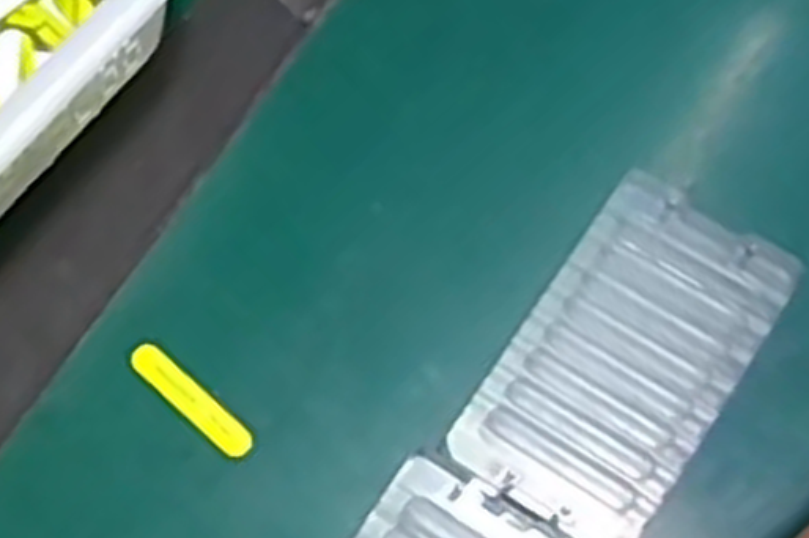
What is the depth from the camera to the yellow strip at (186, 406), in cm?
41.1
